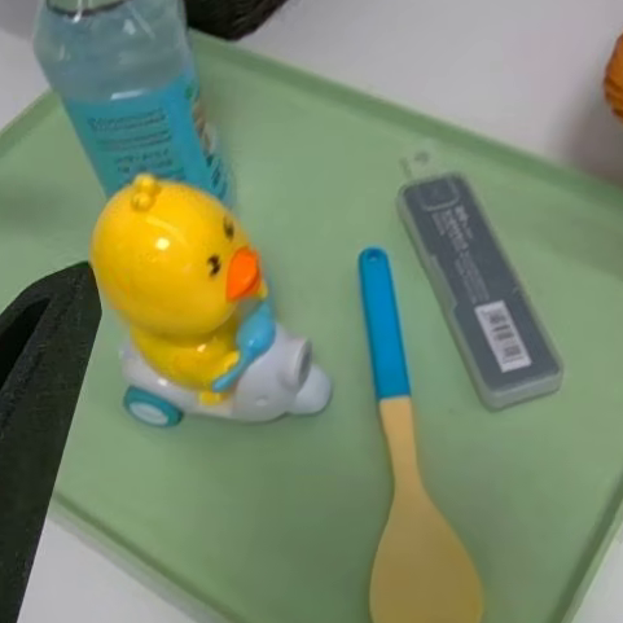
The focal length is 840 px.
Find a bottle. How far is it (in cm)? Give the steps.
Location: (109, 43)
Opposite edges: (42, 67), (186, 28)
Apparent size = sqrt((186 - 42)^2 + (67 - 28)^2) = 149 px
Physical size ≈ 5.8 cm
Distance = focal length * physical size / apparent size = 840 * 5.8 / 149 = 32.7 cm
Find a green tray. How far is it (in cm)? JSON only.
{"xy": [236, 505], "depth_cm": 34.5}
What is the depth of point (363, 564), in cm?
32.5
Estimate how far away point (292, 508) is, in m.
0.34
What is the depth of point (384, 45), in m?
0.50
